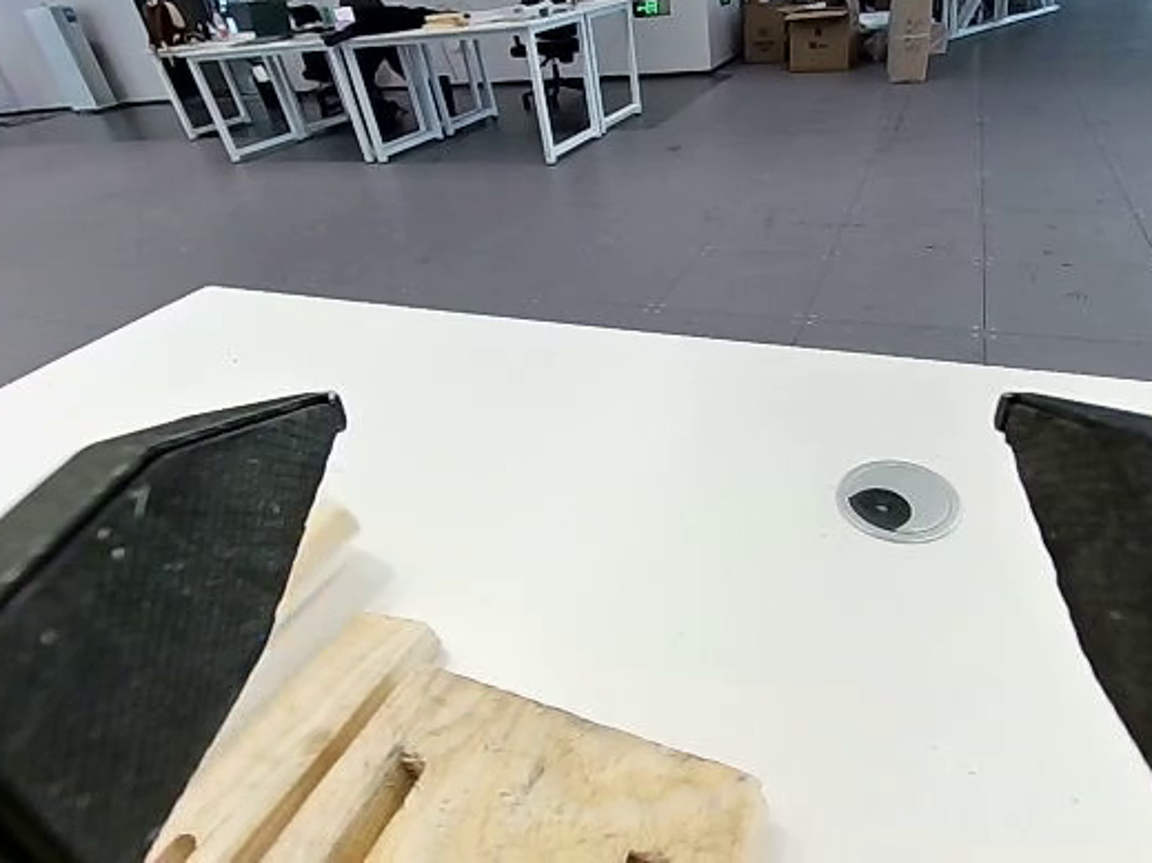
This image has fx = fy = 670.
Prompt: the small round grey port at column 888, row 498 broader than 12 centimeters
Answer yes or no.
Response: No.

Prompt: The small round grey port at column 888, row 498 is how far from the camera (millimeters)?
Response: 340 millimeters.

